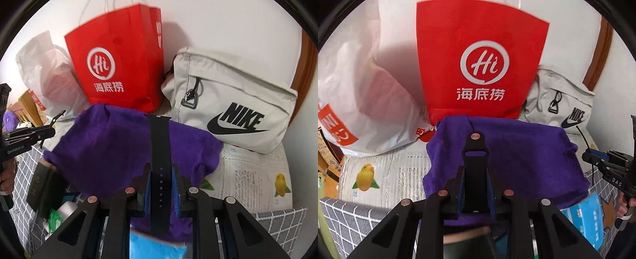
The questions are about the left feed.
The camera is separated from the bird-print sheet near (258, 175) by 19.8 cm.
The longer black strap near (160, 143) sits 12.5 cm from the camera.
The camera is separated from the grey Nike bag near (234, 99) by 19.1 cm.
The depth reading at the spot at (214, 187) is 19.8 cm.
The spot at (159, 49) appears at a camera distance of 23.8 cm.
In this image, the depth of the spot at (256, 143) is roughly 21.3 cm.
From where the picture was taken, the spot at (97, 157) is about 24.3 cm away.
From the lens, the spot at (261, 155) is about 22.9 cm away.
